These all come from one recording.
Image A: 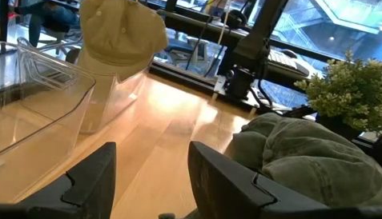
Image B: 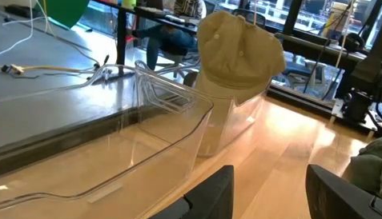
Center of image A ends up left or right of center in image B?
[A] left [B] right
[B] right
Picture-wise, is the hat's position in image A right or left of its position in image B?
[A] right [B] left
[B] left
